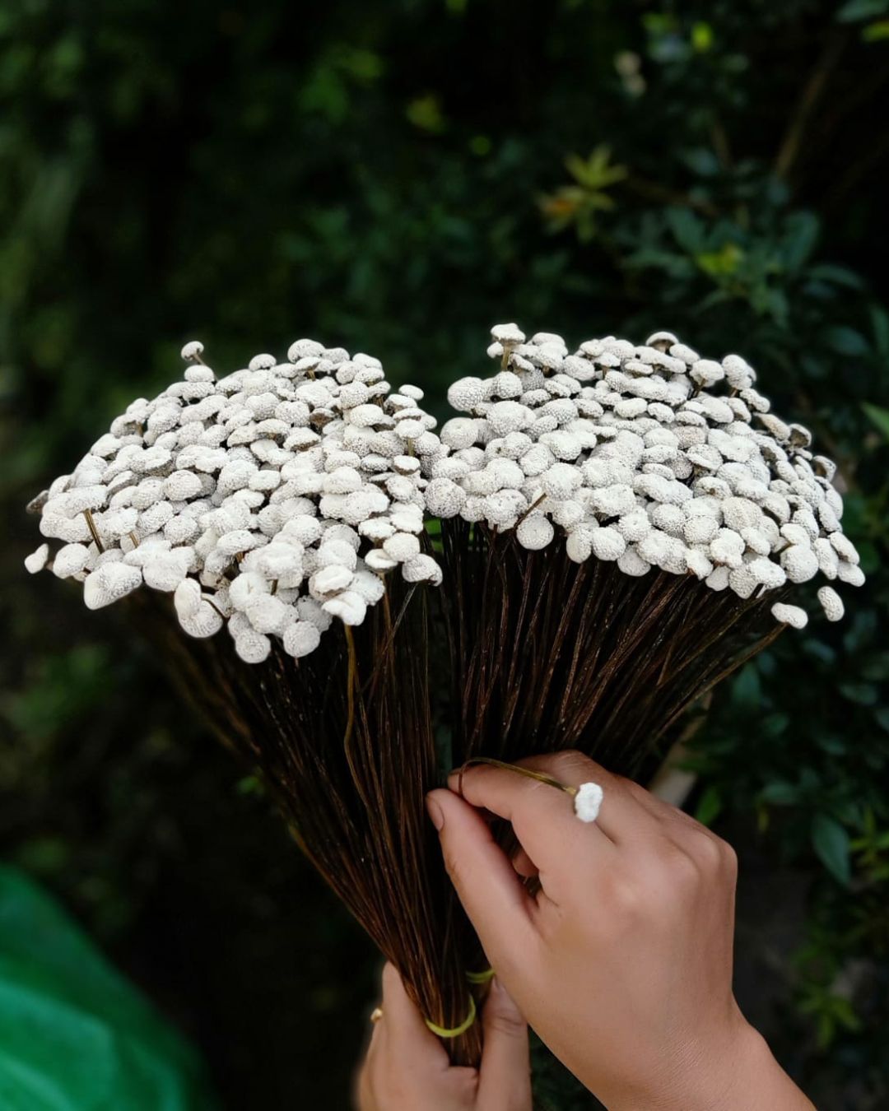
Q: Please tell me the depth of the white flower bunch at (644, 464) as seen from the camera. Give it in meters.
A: roughly 0.383 m
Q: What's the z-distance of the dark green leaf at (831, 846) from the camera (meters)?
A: roughly 0.462 m
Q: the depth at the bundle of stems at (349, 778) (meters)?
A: roughly 0.422 m
